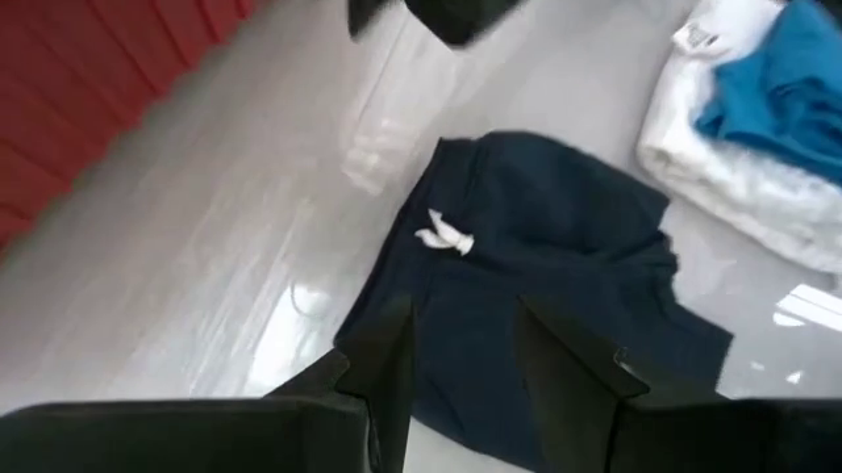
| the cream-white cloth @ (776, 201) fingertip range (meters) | 0.404 |
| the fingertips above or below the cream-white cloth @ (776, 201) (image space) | below |
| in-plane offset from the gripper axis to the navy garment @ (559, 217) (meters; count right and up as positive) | 0.102, -0.048 |
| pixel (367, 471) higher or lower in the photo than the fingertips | lower |
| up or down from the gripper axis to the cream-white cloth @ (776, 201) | down |
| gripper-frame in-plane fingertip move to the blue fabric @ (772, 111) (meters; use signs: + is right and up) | 0.291, 0.037 |
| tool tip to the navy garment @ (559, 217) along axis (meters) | 0.245 |
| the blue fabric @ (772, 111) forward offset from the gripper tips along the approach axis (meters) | 0.286 |
